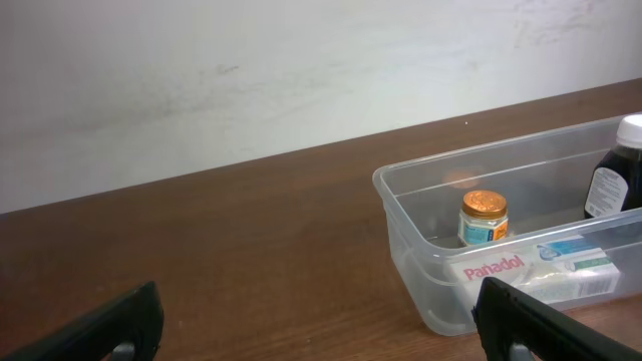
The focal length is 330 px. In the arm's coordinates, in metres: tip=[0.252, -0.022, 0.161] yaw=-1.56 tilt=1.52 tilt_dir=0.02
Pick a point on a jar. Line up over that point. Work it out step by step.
Jar: at (485, 207)
Going straight down, the gripper lands: below the image
Gap right in the image ≈ 0.141 m
Gap up in the image ≈ 0.194 m
Image right, in the arm's axes = (cos(yaw), sin(yaw)) = (cos(-1.56), sin(-1.56)) = (0.011, -1.000)
Image up, in the arm's axes = (-sin(yaw), cos(yaw)) = (1.000, 0.011)
Move = gap right * image right + gap up * image up = 0.141 * (0.011, -1.000) + 0.194 * (1.000, 0.011) = (0.196, -0.139) m
Target = tip + move = (0.252, -0.022) + (0.196, -0.139) = (0.448, -0.161) m
Length of the move = sqrt(0.196^2 + (-0.139)^2) = 0.240 m
Lined up already (within 0.02 m)? 0.240 >= 0.02, so no
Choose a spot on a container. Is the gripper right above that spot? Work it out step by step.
Container: at (536, 166)
Going straight down, the gripper lands: below the image
Gap right in the image ≈ 0.209 m
Gap up in the image ≈ 0.233 m
Image right, in the arm's axes = (cos(yaw), sin(yaw)) = (cos(-1.56), sin(-1.56)) = (0.011, -1.000)
Image up, in the arm's axes = (-sin(yaw), cos(yaw)) = (1.000, 0.011)
Move = gap right * image right + gap up * image up = 0.209 * (0.011, -1.000) + 0.233 * (1.000, 0.011) = (0.235, -0.206) m
Target = tip + move = (0.252, -0.022) + (0.235, -0.206) = (0.487, -0.228) m
Length of the move = sqrt(0.235^2 + (-0.206)^2) = 0.313 m
Lined up (within 0.02 m)? 0.313 >= 0.02, so no
